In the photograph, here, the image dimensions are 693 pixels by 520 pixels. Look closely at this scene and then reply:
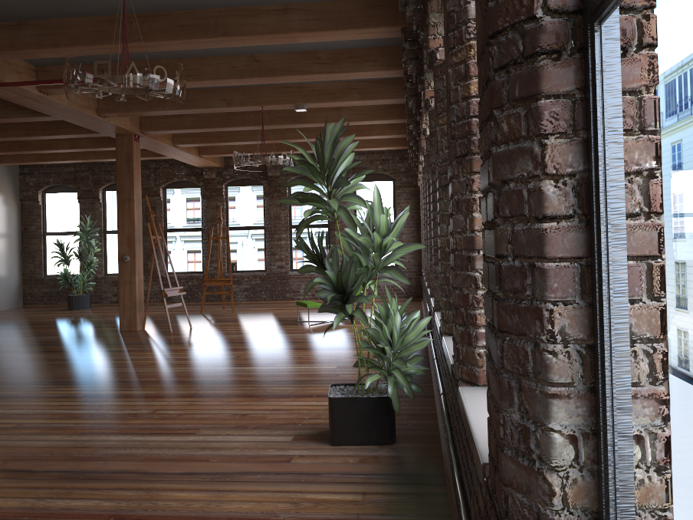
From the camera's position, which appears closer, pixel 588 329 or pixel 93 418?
pixel 588 329

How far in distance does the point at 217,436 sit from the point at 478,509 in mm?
2926

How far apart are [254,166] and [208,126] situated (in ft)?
5.28

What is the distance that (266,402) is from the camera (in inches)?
220

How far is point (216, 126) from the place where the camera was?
34.2 feet

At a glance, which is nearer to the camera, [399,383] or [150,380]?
[399,383]

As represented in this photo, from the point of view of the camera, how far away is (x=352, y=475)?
3.79m

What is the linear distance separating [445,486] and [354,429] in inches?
34.7

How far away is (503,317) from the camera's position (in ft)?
4.60

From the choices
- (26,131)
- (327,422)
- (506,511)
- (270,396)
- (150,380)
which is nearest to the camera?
(506,511)

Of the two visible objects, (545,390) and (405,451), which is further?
(405,451)

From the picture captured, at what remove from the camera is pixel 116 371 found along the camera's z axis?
23.5ft

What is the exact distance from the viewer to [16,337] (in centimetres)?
1029

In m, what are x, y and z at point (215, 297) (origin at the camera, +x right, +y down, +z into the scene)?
(-2.97, 0.84, 15.45)

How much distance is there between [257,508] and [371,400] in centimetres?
119

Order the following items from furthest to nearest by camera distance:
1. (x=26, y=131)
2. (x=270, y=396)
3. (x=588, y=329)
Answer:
(x=26, y=131)
(x=270, y=396)
(x=588, y=329)

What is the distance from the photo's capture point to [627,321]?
1109mm

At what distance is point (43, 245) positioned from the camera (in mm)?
15963

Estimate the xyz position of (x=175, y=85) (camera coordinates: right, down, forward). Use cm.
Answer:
(-115, -117, 451)

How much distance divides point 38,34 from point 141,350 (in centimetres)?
405

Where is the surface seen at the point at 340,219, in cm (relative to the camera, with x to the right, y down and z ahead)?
(-13, -90, 1514)

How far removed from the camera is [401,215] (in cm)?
404

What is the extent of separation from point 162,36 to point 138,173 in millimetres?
5109
